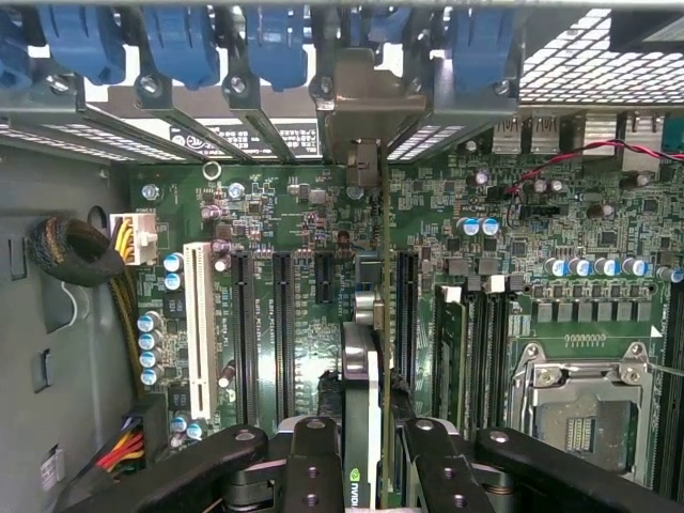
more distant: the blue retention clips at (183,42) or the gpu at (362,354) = the gpu
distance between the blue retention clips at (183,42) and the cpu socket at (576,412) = 24.2 cm
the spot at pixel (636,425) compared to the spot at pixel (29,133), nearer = the spot at pixel (29,133)
